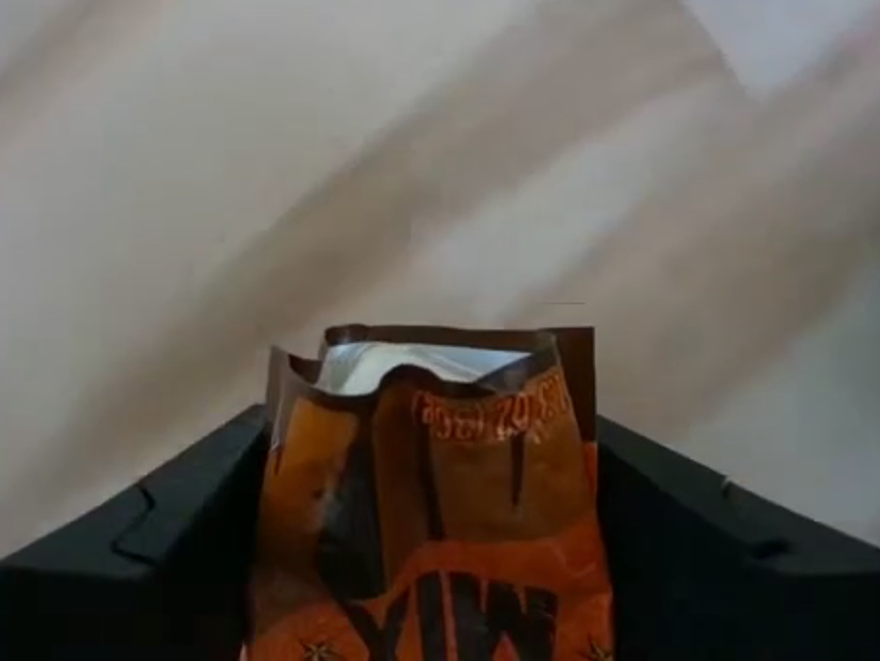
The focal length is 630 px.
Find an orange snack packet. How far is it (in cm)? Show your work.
Position in the image: (431, 516)
Edges: (260, 492), (596, 492)
Size in the image = 596 - 260 = 336 px
Physical size ≈ 4.4 cm
Depth = focal length * physical size / size in the image = 630 * 4.4 / 336 = 8.2 cm
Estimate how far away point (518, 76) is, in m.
0.122
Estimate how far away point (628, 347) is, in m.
0.129
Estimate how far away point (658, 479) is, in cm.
7.4
